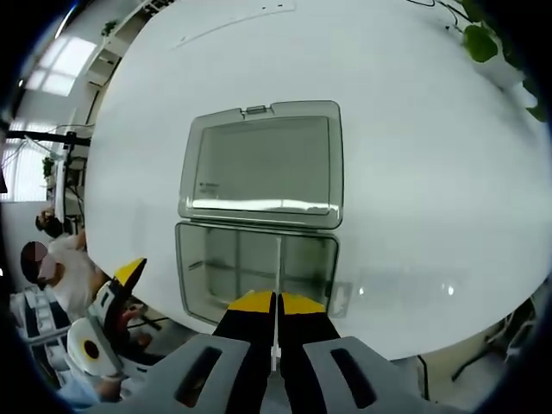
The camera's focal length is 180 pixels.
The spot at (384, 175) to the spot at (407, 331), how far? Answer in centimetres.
20.2 cm
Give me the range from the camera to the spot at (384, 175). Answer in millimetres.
159 mm
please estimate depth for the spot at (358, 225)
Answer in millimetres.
169 mm
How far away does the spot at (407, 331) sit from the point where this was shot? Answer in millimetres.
150 mm
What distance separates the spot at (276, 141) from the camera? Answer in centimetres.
16.3 cm
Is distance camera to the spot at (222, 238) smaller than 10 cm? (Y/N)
N
